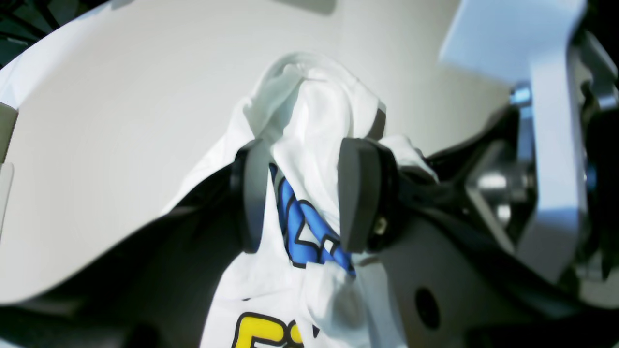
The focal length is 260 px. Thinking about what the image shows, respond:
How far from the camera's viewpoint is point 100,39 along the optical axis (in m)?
0.35

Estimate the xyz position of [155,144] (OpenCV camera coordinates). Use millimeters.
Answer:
(-150, -31, 247)

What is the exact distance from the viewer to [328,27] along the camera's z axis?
230 mm

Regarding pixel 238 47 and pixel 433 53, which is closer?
pixel 433 53

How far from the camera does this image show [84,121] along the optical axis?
11.77 inches

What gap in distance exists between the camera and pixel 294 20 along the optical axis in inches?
9.74

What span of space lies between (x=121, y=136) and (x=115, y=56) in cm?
13.6

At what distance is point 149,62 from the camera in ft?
0.98

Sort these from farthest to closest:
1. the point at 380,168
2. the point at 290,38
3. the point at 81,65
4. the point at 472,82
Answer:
1. the point at 81,65
2. the point at 290,38
3. the point at 472,82
4. the point at 380,168

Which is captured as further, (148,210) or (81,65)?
(81,65)

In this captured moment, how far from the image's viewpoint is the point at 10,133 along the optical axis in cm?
34.3

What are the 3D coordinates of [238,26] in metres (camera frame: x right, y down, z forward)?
(-0.080, -0.157, 0.272)

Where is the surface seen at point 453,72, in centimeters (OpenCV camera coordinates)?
(9.5, -7.1, 17.9)

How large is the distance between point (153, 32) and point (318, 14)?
21.9 centimetres

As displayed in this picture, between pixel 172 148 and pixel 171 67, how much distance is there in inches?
4.12

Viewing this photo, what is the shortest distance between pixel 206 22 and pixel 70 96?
20.4 cm

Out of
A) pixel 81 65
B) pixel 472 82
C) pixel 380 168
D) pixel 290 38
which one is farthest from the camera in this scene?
pixel 81 65

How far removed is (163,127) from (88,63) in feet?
0.68

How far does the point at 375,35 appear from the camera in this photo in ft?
0.69

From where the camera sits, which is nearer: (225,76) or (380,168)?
(380,168)

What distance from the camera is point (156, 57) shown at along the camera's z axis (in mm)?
299

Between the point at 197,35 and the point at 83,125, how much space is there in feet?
0.54

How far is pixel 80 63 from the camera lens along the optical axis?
0.35 m
